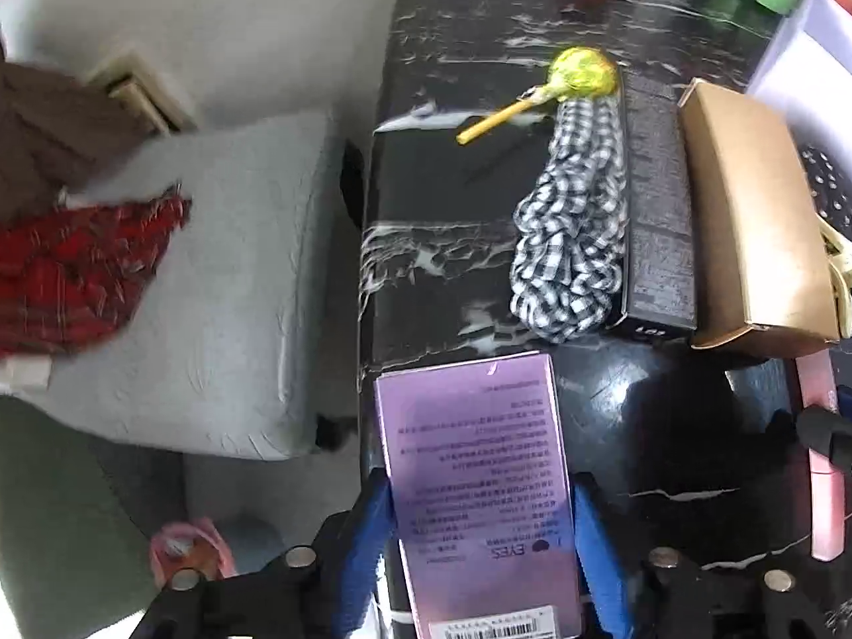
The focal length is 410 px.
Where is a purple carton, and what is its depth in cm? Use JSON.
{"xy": [480, 506], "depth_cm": 10.7}
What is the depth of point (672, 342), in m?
0.13
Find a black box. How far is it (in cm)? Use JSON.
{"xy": [658, 203], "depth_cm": 11.7}
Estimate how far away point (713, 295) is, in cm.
11.1
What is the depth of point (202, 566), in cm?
58.3
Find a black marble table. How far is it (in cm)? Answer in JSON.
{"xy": [452, 209], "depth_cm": 13.6}
